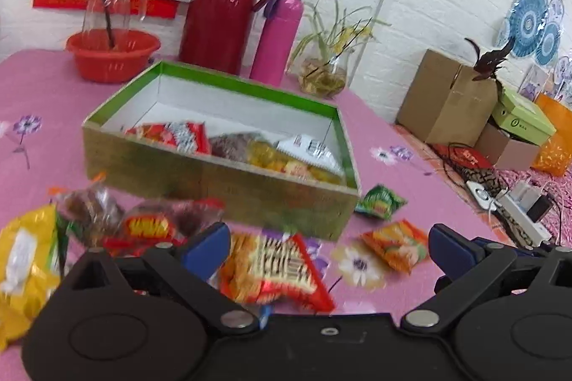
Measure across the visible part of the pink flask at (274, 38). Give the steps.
Real size ≈ 6.1 cm
Edge pixels: (260, 34), (293, 43)
Apparent size = sqrt((293 - 260)^2 + (43 - 34)^2) = 34 px
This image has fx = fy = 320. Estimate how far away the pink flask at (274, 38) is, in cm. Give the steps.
Distance from the camera = focal length * real size / apparent size = 320 * 6.1 / 34 = 57.4 cm
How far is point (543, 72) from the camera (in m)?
1.185
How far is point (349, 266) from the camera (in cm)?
29.9
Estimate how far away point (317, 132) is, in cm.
47.6
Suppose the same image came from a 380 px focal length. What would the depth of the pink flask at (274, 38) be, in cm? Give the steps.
Distance from the camera = focal length * real size / apparent size = 380 * 6.1 / 34 = 68.2 cm
